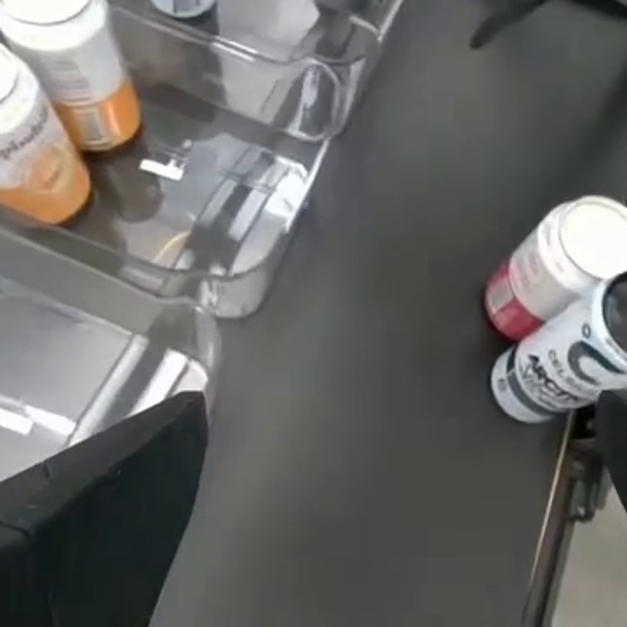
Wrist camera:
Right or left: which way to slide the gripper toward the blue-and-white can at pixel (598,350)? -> right
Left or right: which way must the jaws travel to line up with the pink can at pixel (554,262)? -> right
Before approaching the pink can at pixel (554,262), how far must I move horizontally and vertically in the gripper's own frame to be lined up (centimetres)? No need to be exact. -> right: 11 / down: 3
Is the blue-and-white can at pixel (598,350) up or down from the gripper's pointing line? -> down
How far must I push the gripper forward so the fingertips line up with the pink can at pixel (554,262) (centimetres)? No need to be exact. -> 24
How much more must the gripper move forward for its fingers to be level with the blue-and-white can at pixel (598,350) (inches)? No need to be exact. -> 7
